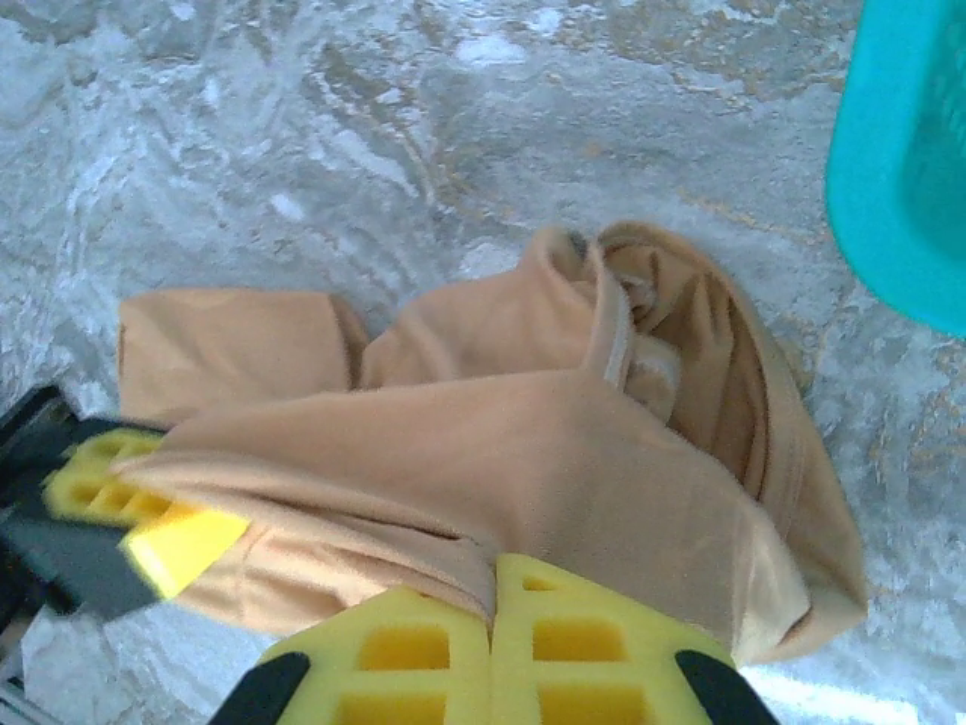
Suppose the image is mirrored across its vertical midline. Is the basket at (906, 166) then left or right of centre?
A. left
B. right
A.
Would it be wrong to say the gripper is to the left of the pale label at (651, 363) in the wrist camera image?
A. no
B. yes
A.
